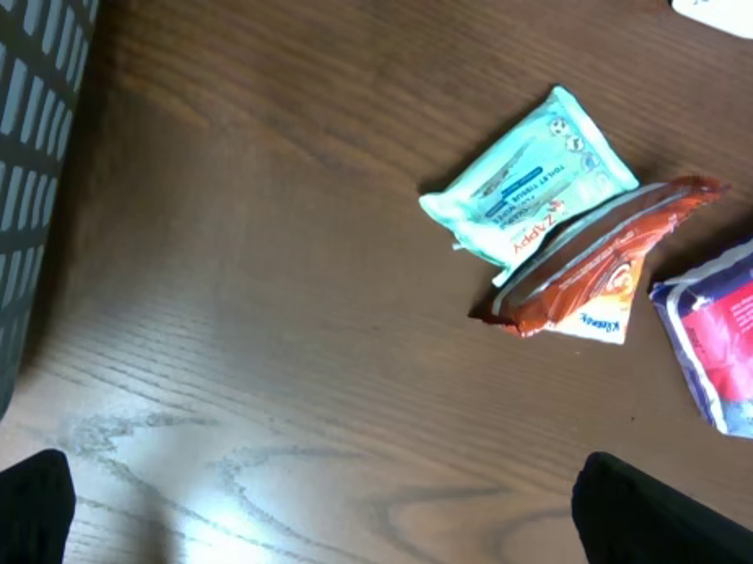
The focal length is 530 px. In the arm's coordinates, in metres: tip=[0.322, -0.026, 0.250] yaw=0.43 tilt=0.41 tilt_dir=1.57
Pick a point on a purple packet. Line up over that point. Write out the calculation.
Purple packet: pixel (748, 308)
Going straight down, the gripper lands at: (248, 312)
Gap right in the image ≈ 0.317 m
Gap up in the image ≈ 0.006 m
Image right, in the arm's axes = (cos(yaw), sin(yaw)) = (cos(0.43), sin(0.43)) = (0.909, 0.417)
Image up, in the arm's axes = (-sin(yaw), cos(yaw)) = (-0.417, 0.909)
Move = gap right × image right + gap up × image up = 0.317 × (0.909, 0.417) + 0.006 × (-0.417, 0.909) = (0.286, 0.138) m
Target = tip + move = (0.322, -0.026) + (0.286, 0.138) = (0.608, 0.112) m
Distance to move = √(0.286² + 0.138²) = 0.318 m
Lined up before the move (within 0.02 m)? 0.318 ≥ 0.02, so no
